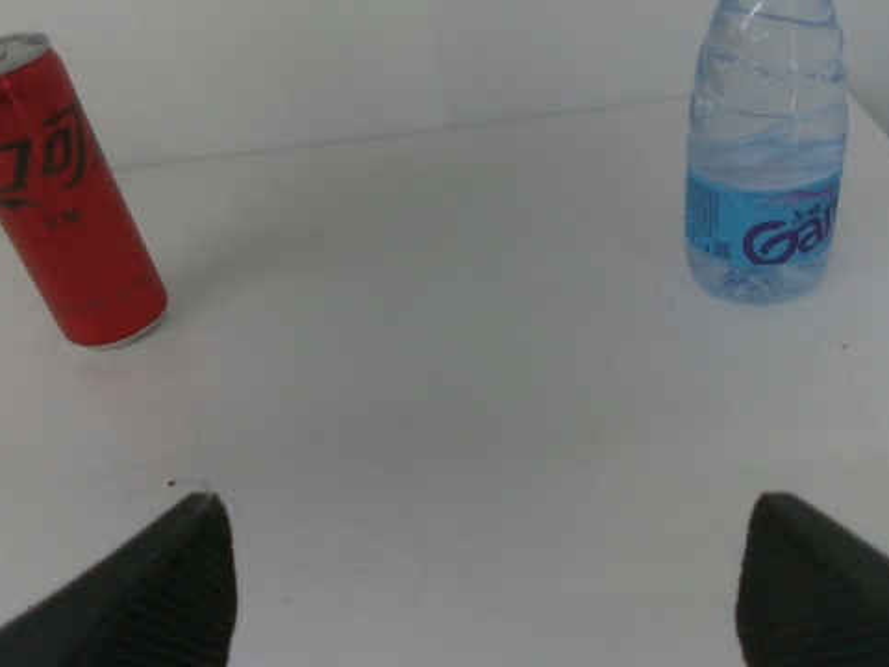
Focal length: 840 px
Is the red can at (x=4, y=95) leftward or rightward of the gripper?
Left.
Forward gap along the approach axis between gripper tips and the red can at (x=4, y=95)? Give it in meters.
Approximately 0.26 meters.
